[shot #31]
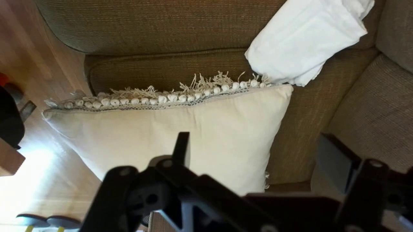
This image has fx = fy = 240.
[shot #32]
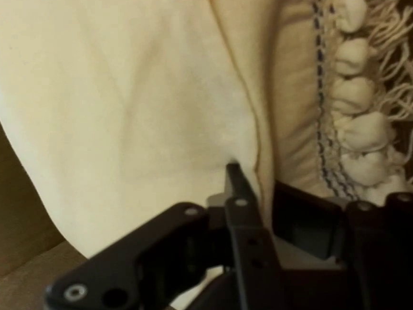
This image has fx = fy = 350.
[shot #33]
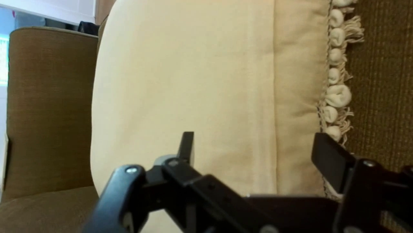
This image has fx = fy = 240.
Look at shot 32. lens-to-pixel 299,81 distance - 153 mm
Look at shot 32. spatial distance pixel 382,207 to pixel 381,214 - 6 mm
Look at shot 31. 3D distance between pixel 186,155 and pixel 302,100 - 429 mm
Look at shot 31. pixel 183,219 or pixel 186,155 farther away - pixel 186,155
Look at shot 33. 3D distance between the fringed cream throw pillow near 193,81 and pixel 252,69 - 70 mm
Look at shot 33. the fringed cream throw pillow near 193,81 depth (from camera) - 256 mm
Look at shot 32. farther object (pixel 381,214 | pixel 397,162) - pixel 397,162
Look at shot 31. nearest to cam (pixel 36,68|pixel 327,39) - pixel 327,39
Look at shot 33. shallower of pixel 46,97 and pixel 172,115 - pixel 172,115
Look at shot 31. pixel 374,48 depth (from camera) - 450 mm
